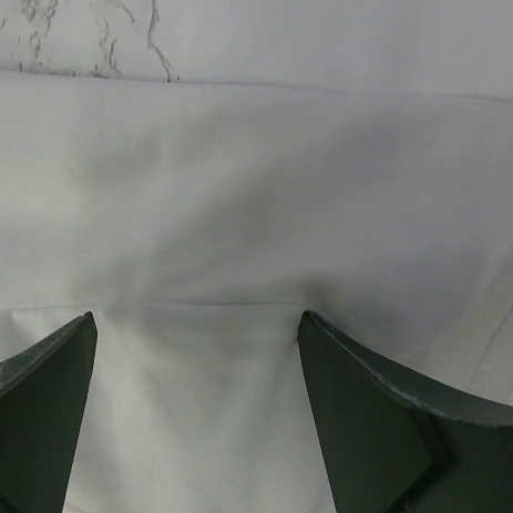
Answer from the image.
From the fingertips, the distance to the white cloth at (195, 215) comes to 3.9 centimetres.
